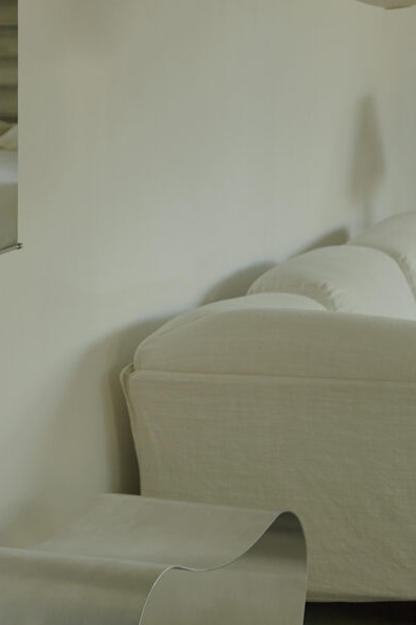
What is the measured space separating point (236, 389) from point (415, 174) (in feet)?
11.1

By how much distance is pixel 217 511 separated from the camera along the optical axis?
2710 millimetres

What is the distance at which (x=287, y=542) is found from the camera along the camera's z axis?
9.22 ft

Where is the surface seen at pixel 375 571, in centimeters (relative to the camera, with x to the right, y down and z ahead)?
(37, 57, 306)

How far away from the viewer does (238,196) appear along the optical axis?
4145 millimetres

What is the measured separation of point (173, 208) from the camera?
369 cm

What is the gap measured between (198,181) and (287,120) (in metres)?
0.79

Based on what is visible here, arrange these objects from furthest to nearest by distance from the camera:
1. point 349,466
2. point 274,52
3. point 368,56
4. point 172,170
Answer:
point 368,56 → point 274,52 → point 172,170 → point 349,466

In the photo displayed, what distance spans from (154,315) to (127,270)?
21 centimetres

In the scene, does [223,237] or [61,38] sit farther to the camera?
[223,237]

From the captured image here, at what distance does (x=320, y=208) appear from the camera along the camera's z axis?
4.94m

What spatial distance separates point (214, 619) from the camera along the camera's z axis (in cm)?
280

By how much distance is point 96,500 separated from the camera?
289 centimetres

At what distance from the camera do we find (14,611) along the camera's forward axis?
2.29 m

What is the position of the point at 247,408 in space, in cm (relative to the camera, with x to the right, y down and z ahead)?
(9, 21, 308)

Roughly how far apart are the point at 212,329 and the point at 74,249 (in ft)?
1.20

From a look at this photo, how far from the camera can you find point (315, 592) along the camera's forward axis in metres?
3.15

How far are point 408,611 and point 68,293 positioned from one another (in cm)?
111

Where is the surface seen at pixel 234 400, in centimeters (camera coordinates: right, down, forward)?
(6, 19, 308)

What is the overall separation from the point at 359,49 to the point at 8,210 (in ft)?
9.12

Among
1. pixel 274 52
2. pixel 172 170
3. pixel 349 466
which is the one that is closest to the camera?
pixel 349 466

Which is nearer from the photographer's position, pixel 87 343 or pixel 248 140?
pixel 87 343

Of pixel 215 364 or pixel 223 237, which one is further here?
pixel 223 237
